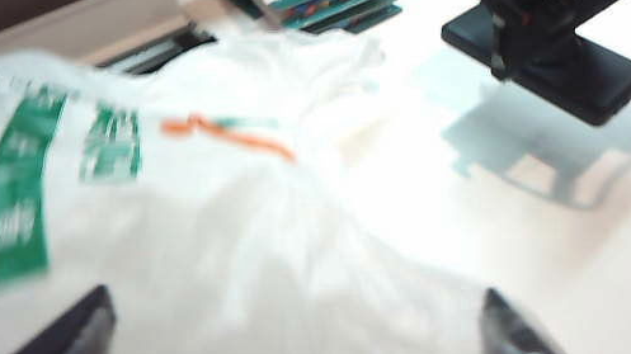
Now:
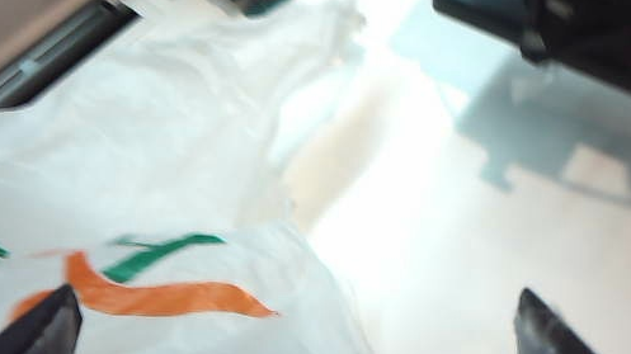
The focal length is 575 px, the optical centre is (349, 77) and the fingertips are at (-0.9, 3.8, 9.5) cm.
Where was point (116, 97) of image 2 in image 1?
[203, 74]
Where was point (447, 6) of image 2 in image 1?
[450, 38]
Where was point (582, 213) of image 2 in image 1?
[515, 200]
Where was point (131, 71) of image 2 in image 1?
[216, 59]
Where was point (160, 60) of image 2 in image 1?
[239, 52]
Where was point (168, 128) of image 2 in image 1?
[236, 97]
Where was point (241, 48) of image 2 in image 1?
[299, 50]
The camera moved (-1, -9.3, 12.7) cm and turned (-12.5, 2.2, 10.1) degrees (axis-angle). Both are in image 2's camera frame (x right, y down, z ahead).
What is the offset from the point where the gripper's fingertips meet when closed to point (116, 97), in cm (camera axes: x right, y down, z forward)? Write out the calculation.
Same point in image 1: (203, 74)
Lens distortion: small
Corrected for the turn = (203, 74) rotated by (12.5, -2.2, -10.1) degrees = (167, -25)
Shift in y = -25 - 97 = -122 px
Pixels from centre = -25 - 77 = -102 px
Depth = (focal length * move down - pixels from centre * move ahead) / shift = (575 * (-9.3) - (-102) * 12.7) / (-122) = (-5347.5 - (-1295.4)) / (-122) = -4052.1 / (-122) = 33.2 cm
Right of the camera = (x - centre x) * depth / focal length = (116 - 349) * 33.2 / 575 = -13.5 cm
Down from the camera = (y - centre y) * depth / focal length = (97 - 77) * 33.2 / 575 = 1.2 cm
From the fingertips = (right, down, depth) - fingertips = (-13.5, 1.2, 33.2) - (-0.9, 3.8, 9.5) = (-12.6, -2.6, 23.7) cm
Would closing now pinch that exact spot? no
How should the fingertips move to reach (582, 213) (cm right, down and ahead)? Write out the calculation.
Same point in image 1: (515, 200)
Lens distortion: small
Corrected for the turn = (515, 200) rotated by (12.5, -2.2, -10.1) degrees = (496, 45)
Shift in y = 45 - 213 = -168 px
Pixels from centre = 45 - 77 = -32 px
Depth = (focal length * move down - pixels from centre * move ahead) / shift = (575 * (-9.3) - (-32) * 12.7) / (-168) = (-5347.5 - (-406.4)) / (-168) = -4941.1 / (-168) = 29.4 cm
Right of the camera = (x - centre x) * depth / focal length = (582 - 349) * 29.4 / 575 = 11.9 cm
Down from the camera = (y - centre y) * depth / focal length = (213 - 77) * 29.4 / 575 = 7.0 cm
From the fingertips = (right, down, depth) - fingertips = (11.9, 7.0, 29.4) - (-0.9, 3.8, 9.5) = (12.8, 3.2, 19.9) cm
Would closing now pinch that exact spot? no
